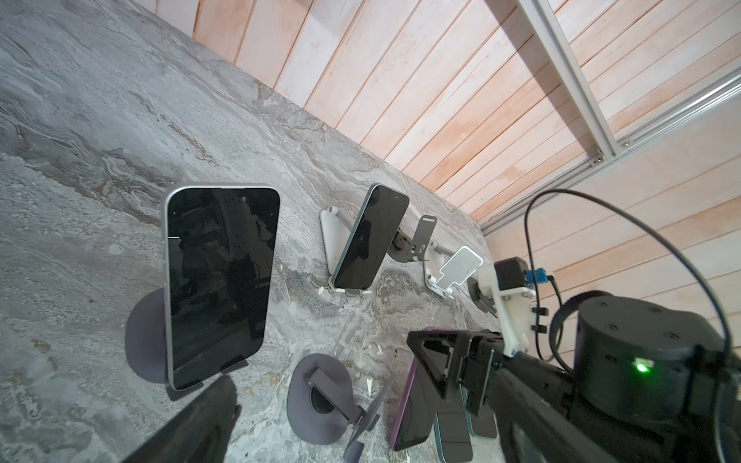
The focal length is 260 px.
Which border of the frame, left or right, lies furthest from the black-screened phone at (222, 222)? Right
Would you disagree or agree that, from the camera's view, the black-screened phone is not on the gripper's right? Agree
